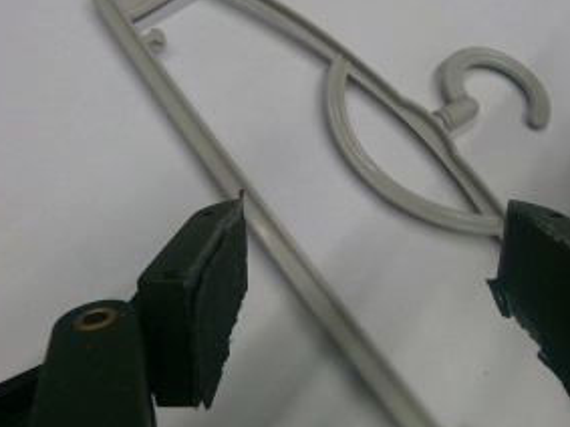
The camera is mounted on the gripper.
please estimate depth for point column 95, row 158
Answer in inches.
Depth: 8.0 in.

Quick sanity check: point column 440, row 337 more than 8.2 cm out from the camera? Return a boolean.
true

